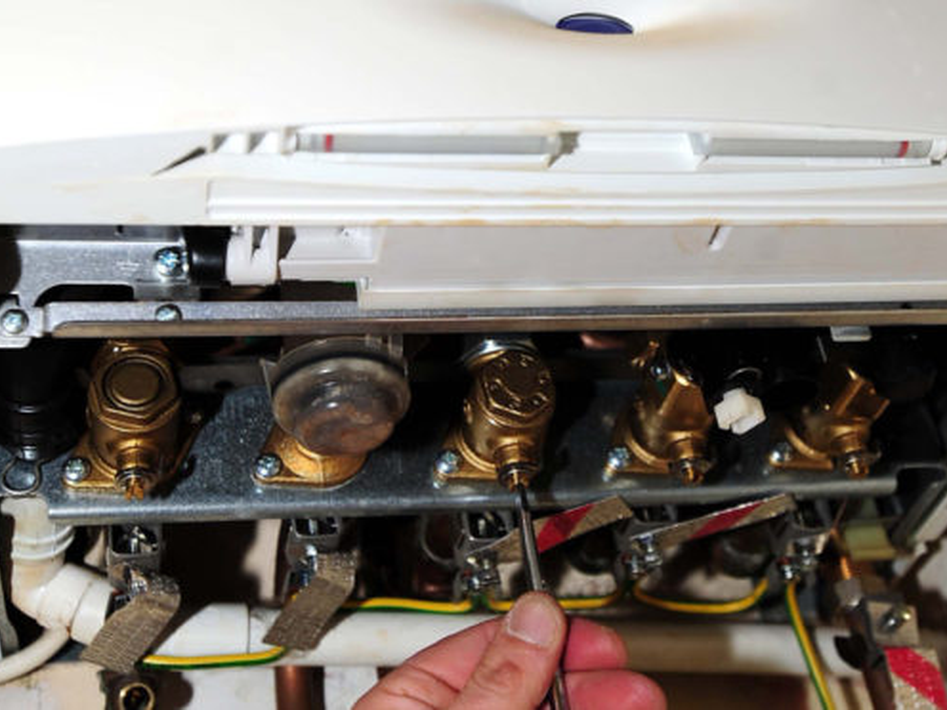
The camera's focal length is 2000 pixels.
Question: What's the range from the camera to the electrical wire at (x=451, y=609)? A rough figure will do. Answer in a sentence.
Answer: The electrical wire at (x=451, y=609) lies at roughly 88cm from the camera.

Question: How far away from the viewer does the metal frame at (x=464, y=323) sit? A rough figure will do. Answer in a sentence.
Answer: In camera coordinates, the metal frame at (x=464, y=323) has a depth of 73cm.

Question: Say the depth of the brass fitting at (x=128, y=420). A rough figure will do. Answer in a sentence.
Answer: Along the camera's viewing axis, the brass fitting at (x=128, y=420) is 76cm out.

Question: in the picture how much farther away the white plastic pipe at (x=371, y=630) is than the spot at (x=613, y=262)
A rough figure will do. Answer in a sentence.
Answer: Relative to the spot at (x=613, y=262), the white plastic pipe at (x=371, y=630) is further back by 14cm.

Question: Measure how far the electrical wire at (x=451, y=609) and the metal frame at (x=464, y=323) are from each other. A rough figure will do. Answer in a sentence.
Answer: The direct distance between the electrical wire at (x=451, y=609) and the metal frame at (x=464, y=323) works out to 19cm.

